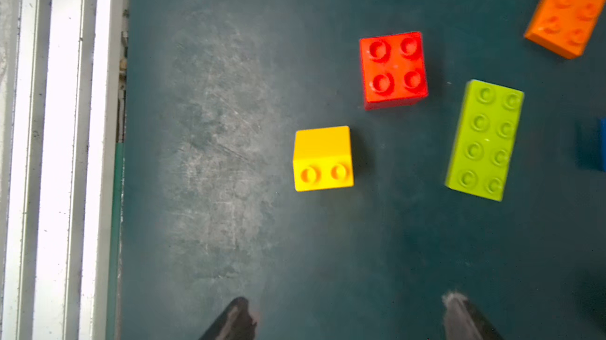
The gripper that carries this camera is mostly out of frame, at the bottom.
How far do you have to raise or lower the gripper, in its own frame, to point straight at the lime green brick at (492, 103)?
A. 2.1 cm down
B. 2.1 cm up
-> B.
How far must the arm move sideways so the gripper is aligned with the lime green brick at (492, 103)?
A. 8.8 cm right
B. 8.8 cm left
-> A.
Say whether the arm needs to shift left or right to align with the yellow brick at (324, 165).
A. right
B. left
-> B.
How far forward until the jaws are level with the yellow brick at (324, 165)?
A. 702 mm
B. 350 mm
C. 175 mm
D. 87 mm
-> D.
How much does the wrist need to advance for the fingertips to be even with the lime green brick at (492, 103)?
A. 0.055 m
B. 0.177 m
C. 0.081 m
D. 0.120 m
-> D.
